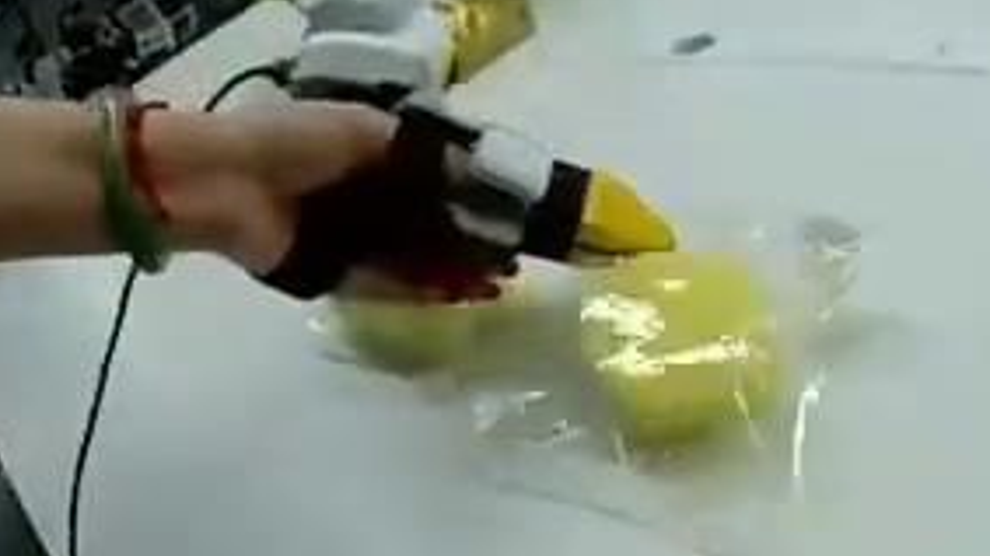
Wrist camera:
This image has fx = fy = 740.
Q1. gripper aperture needed for the rounded yellow silicone block at pixel x=676, y=333 (cm)?
A1. 6.9 centimeters

Q2. Please tell me the depth of the rounded yellow silicone block at pixel x=676, y=333 as seen from the camera. Measure in cm.
A2. 28.3 centimeters

